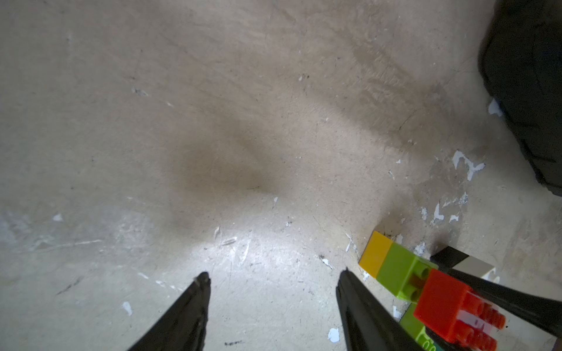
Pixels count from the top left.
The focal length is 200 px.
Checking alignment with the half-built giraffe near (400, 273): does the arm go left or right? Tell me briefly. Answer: The half-built giraffe near (400, 273) lies to the gripper's right.
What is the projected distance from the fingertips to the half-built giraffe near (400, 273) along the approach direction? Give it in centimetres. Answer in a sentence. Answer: To be level with the half-built giraffe near (400, 273), the gripper must still advance 3.4 cm.
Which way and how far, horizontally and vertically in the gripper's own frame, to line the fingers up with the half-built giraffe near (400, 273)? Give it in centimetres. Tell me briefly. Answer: Move 8.8 cm to the right and 3.8 cm down.
